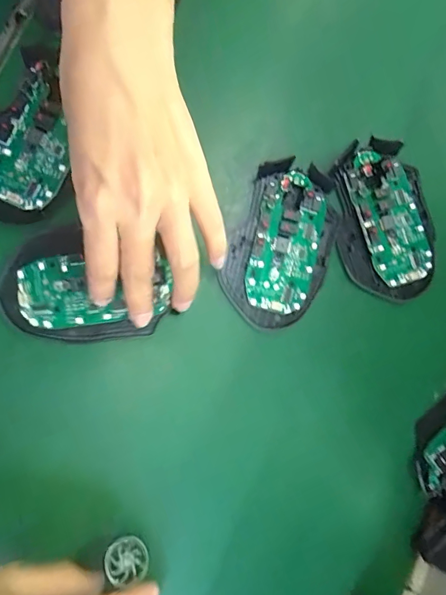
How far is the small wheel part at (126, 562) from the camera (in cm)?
25.3
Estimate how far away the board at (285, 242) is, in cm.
28.2
